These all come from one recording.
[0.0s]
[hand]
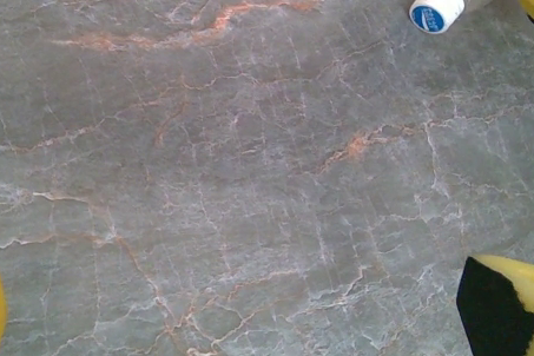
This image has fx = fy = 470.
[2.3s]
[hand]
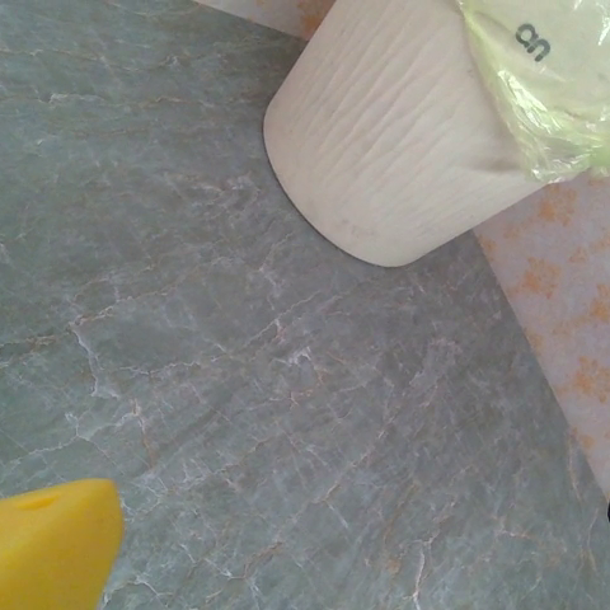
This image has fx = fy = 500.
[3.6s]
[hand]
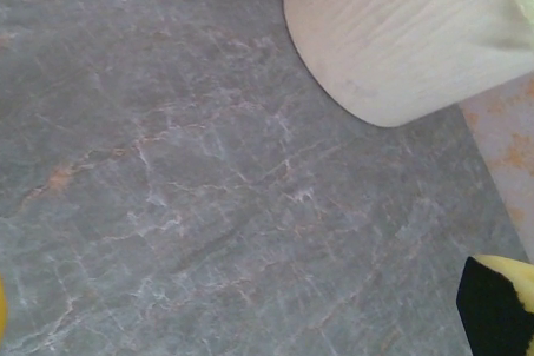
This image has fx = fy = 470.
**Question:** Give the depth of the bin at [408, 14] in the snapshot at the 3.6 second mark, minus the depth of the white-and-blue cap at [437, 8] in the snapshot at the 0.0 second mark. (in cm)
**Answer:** 6.3 cm

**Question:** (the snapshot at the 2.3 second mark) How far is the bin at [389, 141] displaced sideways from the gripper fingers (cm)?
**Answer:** Right by 1.8 cm

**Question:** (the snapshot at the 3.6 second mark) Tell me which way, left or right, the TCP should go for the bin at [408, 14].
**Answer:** Right

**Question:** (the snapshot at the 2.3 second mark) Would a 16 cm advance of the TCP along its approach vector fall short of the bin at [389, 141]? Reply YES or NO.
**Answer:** YES

